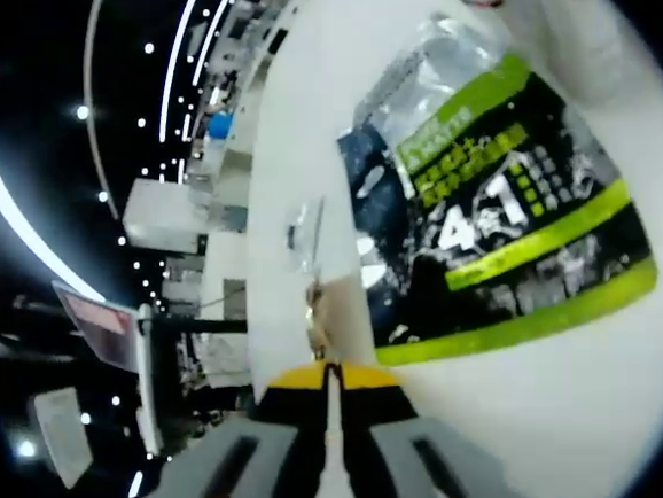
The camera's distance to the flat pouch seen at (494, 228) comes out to 65 millimetres.
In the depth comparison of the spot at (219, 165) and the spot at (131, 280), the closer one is the spot at (219, 165).
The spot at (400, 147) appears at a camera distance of 105 millimetres.
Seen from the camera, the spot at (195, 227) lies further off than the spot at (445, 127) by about 3801 millimetres.
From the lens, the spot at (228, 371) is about 1406 millimetres away.
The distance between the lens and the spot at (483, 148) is 67 millimetres.
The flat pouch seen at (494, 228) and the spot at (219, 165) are 3498 millimetres apart.
